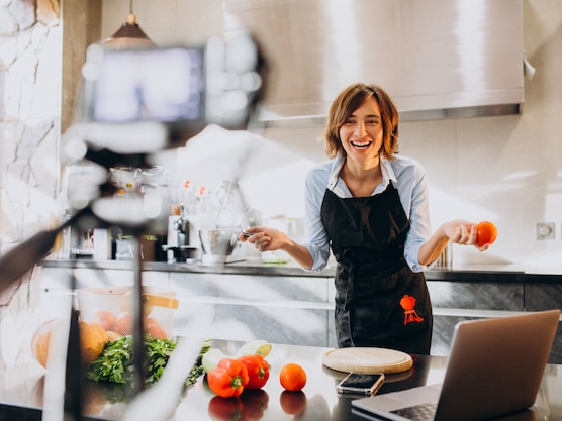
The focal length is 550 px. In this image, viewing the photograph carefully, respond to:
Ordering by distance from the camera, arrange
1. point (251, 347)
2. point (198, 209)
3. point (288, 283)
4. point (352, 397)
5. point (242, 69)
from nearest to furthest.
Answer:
1. point (242, 69)
2. point (352, 397)
3. point (251, 347)
4. point (288, 283)
5. point (198, 209)

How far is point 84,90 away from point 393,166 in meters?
1.69

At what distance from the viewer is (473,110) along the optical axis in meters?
2.80

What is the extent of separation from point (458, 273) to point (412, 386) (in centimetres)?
139

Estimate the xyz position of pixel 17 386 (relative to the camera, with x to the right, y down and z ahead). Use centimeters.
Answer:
(-54, 36, 112)

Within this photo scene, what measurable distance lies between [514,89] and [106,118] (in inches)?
105

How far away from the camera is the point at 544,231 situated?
113 inches

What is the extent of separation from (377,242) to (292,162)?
1556mm

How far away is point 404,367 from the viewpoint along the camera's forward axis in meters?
1.21

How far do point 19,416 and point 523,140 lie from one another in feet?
8.90

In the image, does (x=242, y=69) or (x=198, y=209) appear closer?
(x=242, y=69)

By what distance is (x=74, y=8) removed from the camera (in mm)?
3468

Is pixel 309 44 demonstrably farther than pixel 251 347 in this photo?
Yes

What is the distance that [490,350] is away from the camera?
860 millimetres

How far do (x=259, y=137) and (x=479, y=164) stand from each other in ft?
9.56

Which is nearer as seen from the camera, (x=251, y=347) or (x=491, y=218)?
(x=251, y=347)

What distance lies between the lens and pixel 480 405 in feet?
2.96

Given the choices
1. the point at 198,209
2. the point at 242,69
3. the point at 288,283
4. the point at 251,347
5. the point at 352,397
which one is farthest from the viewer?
the point at 198,209

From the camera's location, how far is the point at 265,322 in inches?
105

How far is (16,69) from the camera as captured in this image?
3.44m

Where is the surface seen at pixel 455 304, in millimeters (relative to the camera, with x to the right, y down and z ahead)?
(761, 411, 2418)

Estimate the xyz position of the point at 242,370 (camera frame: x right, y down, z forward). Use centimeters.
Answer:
(-7, 30, 104)

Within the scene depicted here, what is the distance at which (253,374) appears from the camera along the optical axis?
1.06 meters
